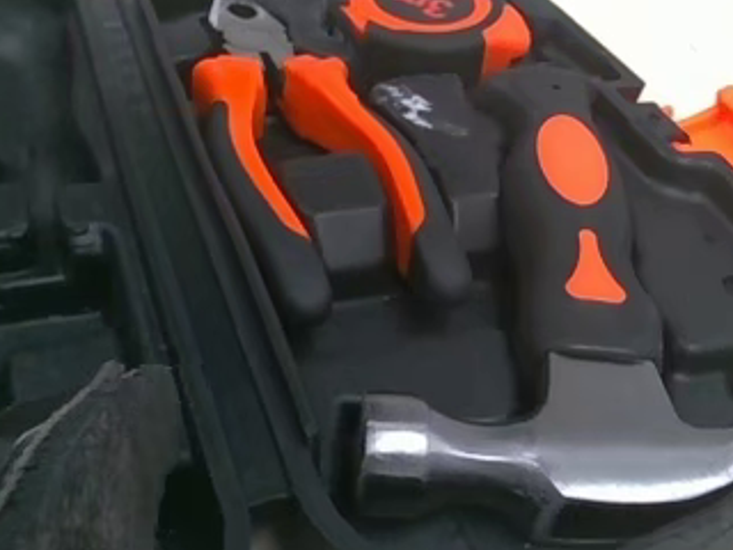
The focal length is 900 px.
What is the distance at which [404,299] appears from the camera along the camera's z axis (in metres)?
0.21

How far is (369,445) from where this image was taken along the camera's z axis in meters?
0.17

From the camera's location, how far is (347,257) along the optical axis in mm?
215

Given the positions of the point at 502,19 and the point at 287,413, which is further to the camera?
the point at 502,19

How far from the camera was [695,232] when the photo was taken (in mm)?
227

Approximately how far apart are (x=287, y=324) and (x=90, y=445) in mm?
117

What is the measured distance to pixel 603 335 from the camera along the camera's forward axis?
0.19m

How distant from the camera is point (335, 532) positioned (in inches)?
5.86

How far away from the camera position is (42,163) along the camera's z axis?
22.9cm

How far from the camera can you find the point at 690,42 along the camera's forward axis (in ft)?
1.24

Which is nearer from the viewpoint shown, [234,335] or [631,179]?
[234,335]

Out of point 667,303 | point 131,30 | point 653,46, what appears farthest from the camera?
point 653,46

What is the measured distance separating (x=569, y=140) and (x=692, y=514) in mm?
110

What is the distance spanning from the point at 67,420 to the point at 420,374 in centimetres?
12.0

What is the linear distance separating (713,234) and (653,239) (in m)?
0.02

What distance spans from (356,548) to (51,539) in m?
0.09

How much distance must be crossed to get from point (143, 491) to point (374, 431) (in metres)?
0.08

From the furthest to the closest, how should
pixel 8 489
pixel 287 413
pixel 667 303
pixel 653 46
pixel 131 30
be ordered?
pixel 653 46, pixel 131 30, pixel 667 303, pixel 287 413, pixel 8 489

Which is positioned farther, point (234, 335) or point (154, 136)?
point (154, 136)

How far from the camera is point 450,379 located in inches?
7.51

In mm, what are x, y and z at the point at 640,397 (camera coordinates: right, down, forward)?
(56, 25, 182)

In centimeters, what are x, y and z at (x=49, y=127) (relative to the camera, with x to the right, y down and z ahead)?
(-8.4, -3.9, 24.4)

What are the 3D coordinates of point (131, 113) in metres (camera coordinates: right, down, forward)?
(-0.059, -0.041, 0.232)
